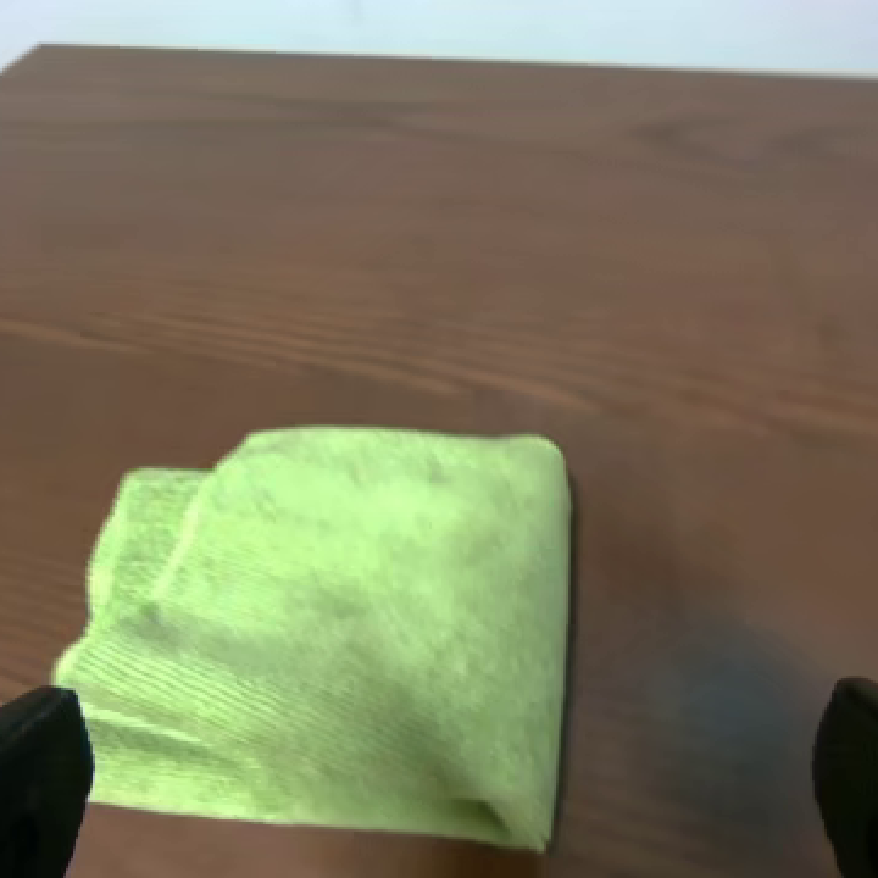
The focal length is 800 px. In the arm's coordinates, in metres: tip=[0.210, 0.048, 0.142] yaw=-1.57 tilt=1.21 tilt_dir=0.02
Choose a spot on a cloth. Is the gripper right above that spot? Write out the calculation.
Cloth: pixel (315, 662)
Spot straight below the gripper: below the image
Error right in the image ≈ -0.039 m
Error up in the image ≈ 0.067 m
Image right, in the arm's axes = (cos(yaw), sin(yaw)) = (cos(-1.57), sin(-1.57)) = (0.001, -1.000)
Image up, in the arm's axes = (-sin(yaw), cos(yaw)) = (1.000, 0.001)
Move = error right × image right + error up × image up = -0.039 × (0.001, -1.000) + 0.067 × (1.000, 0.001) = (0.067, 0.039) m
New position = tip + move = (0.210, 0.048) + (0.067, 0.039) = (0.277, 0.087) m
Distance to move = √(0.067² + 0.039²) = 0.078 m
Lined up (within 0.02 m)? 0.078 ≥ 0.02, so no
